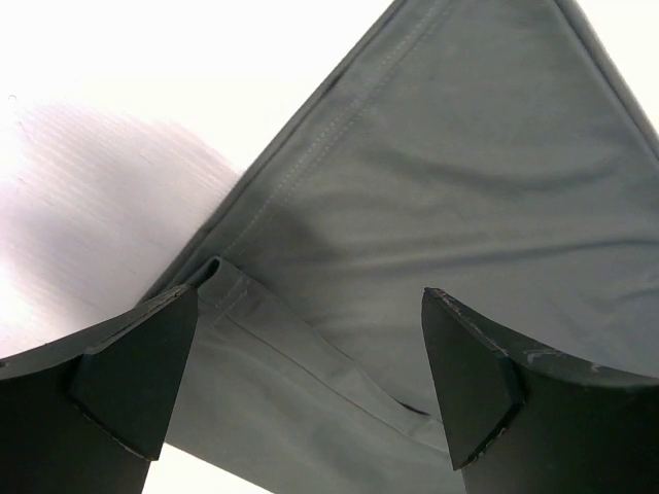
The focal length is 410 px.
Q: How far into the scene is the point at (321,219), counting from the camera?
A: 21.5 centimeters.
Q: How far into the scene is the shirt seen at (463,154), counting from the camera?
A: 22.0 centimeters.
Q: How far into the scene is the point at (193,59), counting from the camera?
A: 17.4 centimeters.
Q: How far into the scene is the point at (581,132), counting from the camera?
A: 23.2 centimeters.
